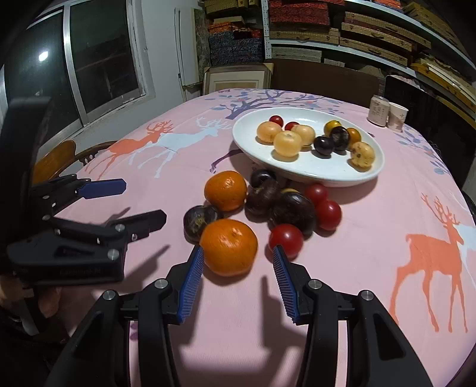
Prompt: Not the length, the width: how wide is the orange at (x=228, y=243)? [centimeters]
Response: 4

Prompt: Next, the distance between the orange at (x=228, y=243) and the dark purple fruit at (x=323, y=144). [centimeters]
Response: 21

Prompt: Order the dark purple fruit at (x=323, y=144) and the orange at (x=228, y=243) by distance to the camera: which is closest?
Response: orange

